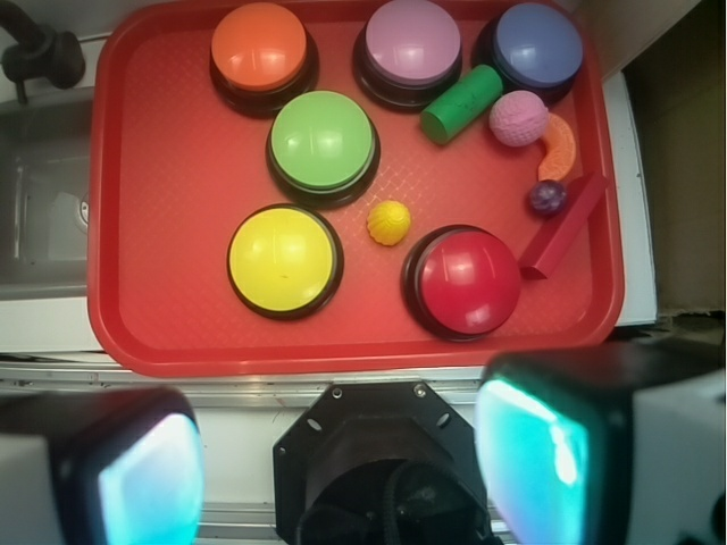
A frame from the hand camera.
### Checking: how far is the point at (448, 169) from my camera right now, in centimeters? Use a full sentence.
The point at (448, 169) lies at roughly 29.7 cm from the camera.

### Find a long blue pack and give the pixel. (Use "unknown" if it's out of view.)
unknown

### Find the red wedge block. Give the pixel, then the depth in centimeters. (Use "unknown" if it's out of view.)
(562, 233), 27.0 cm

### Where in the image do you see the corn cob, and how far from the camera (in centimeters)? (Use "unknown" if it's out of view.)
unknown

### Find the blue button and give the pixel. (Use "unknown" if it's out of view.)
(537, 42)

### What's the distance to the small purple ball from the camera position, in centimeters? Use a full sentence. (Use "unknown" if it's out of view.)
Judging by eye, the small purple ball is 27.4 cm from the camera.

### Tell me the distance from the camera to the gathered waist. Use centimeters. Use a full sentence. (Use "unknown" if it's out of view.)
unknown

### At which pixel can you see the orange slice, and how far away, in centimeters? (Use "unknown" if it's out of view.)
(558, 144), 28.5 cm

